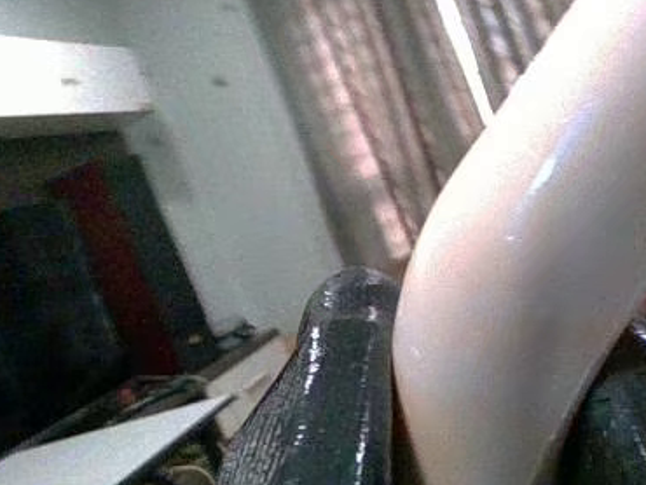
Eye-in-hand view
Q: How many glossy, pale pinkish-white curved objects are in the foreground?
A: One
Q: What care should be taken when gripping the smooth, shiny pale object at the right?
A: Grip it firmly so it doesn't slip
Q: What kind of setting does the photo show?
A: An indoor room with curtains
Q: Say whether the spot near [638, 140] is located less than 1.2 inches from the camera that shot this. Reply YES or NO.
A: NO
